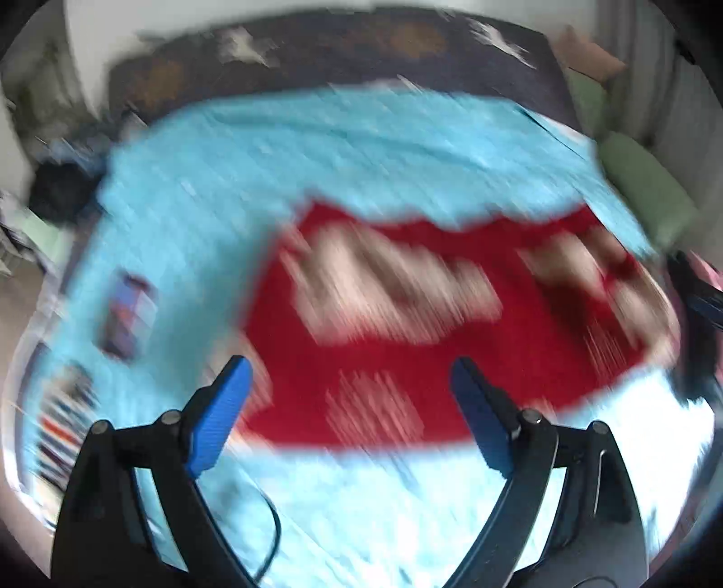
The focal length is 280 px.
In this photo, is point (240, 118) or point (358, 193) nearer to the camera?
point (358, 193)

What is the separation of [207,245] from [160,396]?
10.27 inches

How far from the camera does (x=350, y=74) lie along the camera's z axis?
27.30 inches

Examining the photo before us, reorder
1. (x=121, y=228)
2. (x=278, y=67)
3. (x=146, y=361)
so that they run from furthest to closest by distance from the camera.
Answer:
(x=278, y=67)
(x=121, y=228)
(x=146, y=361)

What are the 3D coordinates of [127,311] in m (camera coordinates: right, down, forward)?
(-0.412, 0.043, 0.391)

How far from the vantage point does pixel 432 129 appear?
2.006 ft

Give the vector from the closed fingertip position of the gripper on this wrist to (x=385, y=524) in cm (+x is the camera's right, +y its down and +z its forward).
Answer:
(3.0, 16.7, 4.1)

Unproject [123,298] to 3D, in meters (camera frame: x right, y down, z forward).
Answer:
(-0.426, 0.020, 0.392)

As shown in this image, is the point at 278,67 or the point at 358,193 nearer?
the point at 358,193

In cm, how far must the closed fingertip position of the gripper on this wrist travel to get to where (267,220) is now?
35.9

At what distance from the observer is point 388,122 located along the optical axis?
611 mm

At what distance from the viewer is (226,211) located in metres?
0.475

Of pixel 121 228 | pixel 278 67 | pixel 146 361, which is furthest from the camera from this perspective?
pixel 278 67

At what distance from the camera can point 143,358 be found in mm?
366

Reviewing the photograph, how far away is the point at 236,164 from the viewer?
0.606 m

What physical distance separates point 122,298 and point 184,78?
0.866 m

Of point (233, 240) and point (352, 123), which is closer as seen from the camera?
point (233, 240)

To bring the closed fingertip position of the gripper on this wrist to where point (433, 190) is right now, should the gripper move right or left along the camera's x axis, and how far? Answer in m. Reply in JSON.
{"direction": "right", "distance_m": 0.136}

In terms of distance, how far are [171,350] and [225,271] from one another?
0.498 feet

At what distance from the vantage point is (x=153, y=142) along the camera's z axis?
2.154 feet

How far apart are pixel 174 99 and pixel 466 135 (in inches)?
39.19

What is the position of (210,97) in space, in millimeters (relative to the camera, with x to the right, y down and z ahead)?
(-480, -657, 698)

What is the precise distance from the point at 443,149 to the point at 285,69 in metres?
0.594

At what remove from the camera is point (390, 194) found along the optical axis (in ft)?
1.375

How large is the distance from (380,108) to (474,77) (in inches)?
16.92

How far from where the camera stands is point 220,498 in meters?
0.208

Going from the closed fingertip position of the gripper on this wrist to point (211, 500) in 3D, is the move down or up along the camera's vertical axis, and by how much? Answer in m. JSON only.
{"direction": "down", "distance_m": 0.193}
